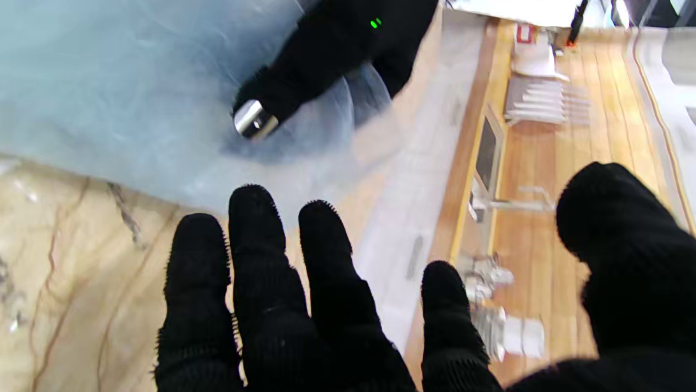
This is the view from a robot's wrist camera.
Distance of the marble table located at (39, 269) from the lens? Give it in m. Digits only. 0.148
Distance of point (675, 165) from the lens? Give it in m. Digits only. 0.533
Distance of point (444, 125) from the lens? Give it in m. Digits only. 0.733
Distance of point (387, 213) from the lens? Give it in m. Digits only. 0.603
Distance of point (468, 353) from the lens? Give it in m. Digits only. 0.103
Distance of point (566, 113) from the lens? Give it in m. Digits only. 0.673
